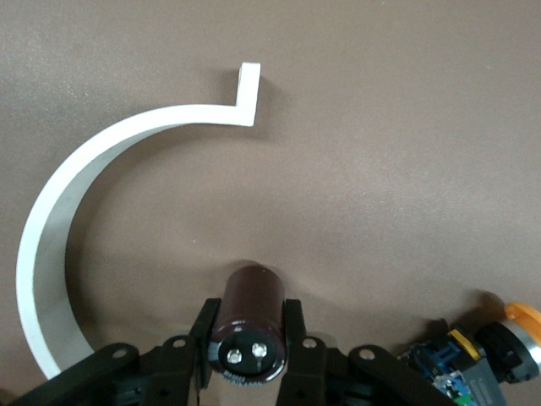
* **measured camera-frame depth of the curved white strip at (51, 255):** 5.5 inches
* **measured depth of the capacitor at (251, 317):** 4.6 inches
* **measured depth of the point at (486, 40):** 6.4 inches
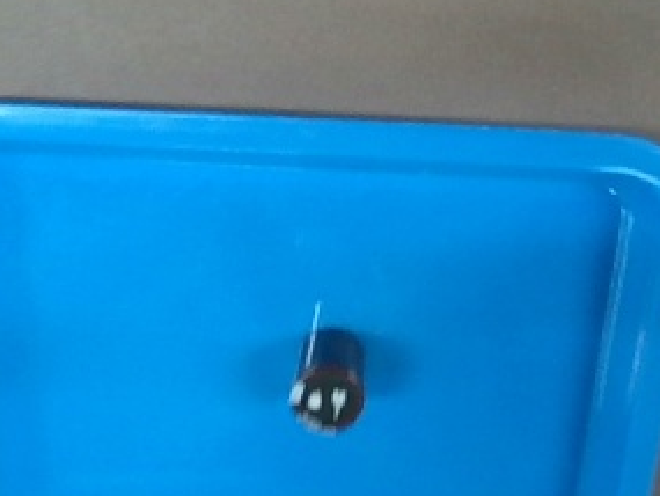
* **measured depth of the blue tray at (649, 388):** 14.8 inches
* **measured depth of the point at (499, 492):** 16.6 inches
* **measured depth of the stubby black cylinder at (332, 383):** 14.2 inches
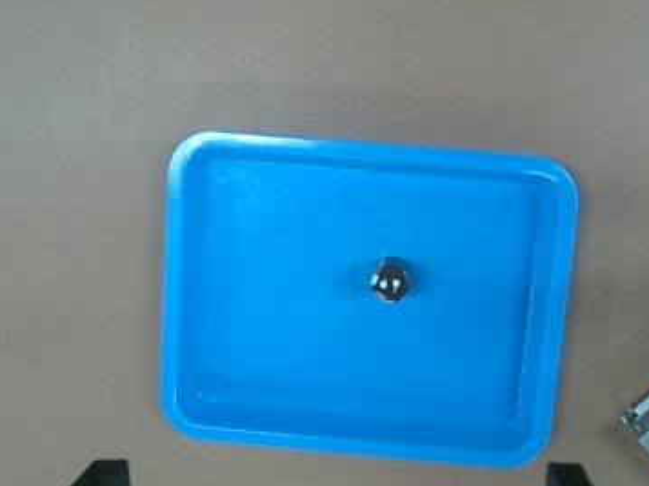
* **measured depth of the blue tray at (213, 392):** 25.1 inches
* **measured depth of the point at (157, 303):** 24.9 inches
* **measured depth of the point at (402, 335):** 24.2 inches
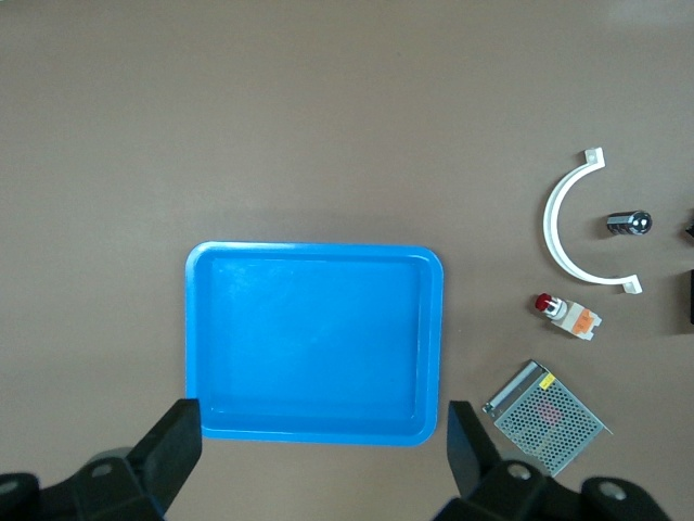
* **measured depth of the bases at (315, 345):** 22.7 inches
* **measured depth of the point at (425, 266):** 21.5 inches
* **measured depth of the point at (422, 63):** 21.7 inches
